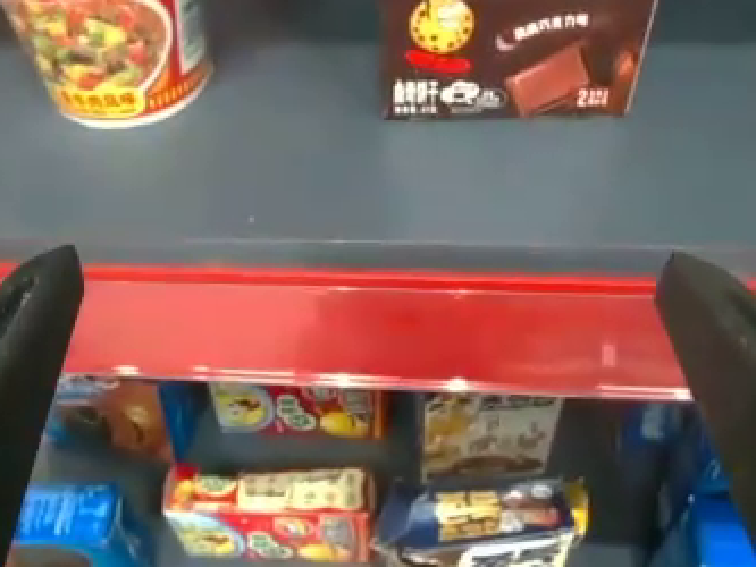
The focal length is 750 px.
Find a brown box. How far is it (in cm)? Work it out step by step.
Position in the image: (527, 3)
Opposite edges: (382, 10), (654, 10)
Size in the image = 654 - 382 = 272 px
Real size ≈ 8.2 cm
Distance from the camera = focal length × real size / size in the image = 750 × 8.2 / 272 = 22.6 cm
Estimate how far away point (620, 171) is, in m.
0.237
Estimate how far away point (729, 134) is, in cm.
24.6
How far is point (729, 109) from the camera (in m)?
0.255
